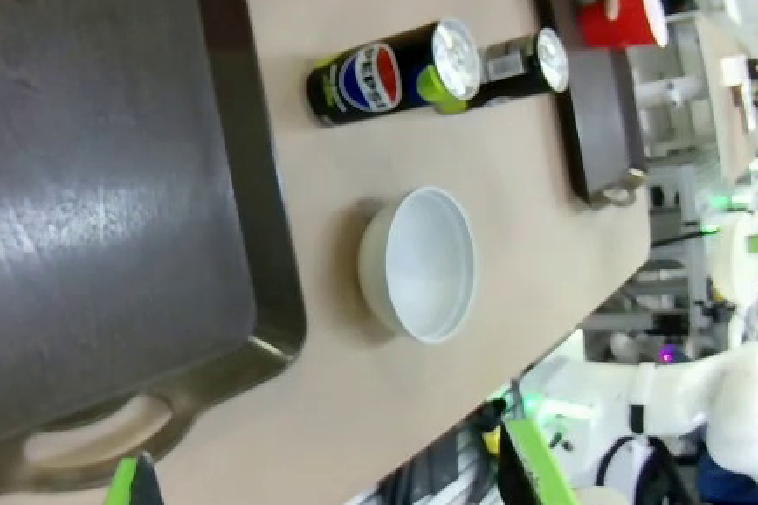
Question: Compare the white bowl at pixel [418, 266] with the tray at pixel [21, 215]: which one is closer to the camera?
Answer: The tray

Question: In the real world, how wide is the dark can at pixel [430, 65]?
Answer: Around 4.8 cm

